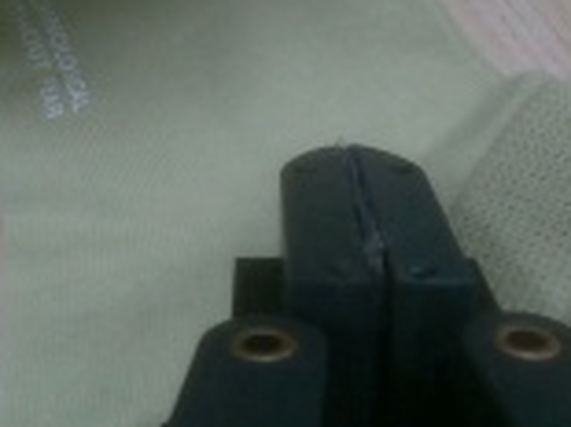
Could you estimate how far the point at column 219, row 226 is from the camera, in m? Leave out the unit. 0.108
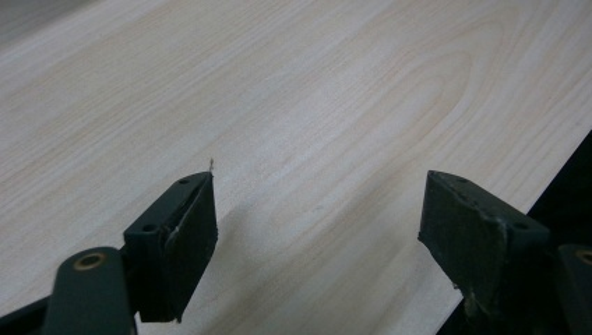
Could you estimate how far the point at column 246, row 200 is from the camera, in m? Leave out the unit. 0.119
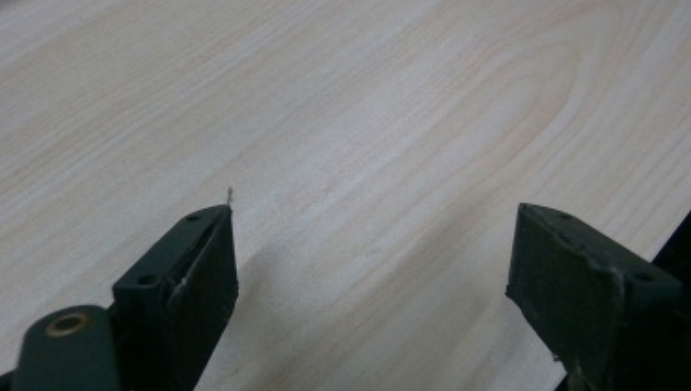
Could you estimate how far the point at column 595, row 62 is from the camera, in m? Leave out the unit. 0.147
